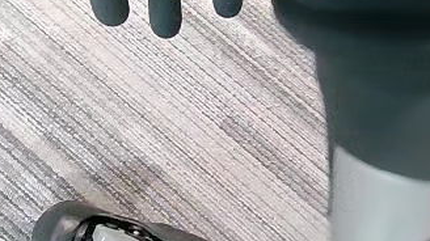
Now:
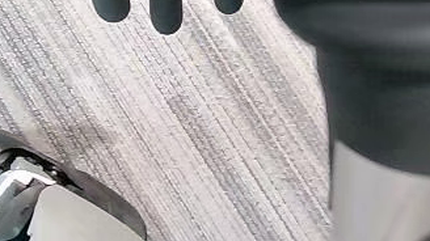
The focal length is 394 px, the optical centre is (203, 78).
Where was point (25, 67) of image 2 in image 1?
[72, 134]
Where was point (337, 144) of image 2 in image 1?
on the gripper
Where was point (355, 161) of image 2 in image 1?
on the gripper
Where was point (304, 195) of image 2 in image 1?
hidden
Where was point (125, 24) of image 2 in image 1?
[155, 61]
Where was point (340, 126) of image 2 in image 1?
on the gripper
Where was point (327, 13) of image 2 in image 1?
on the gripper
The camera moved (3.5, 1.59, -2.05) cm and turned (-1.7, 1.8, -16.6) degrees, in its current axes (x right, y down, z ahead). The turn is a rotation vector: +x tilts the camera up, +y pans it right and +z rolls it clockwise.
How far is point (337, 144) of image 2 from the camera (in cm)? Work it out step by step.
Match in image 1: it moves with the camera, so can't triangulate
Depth ~ 6.5 cm
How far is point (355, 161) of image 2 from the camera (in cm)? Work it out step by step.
Match in image 1: it moves with the camera, so can't triangulate
Depth ~ 6.3 cm
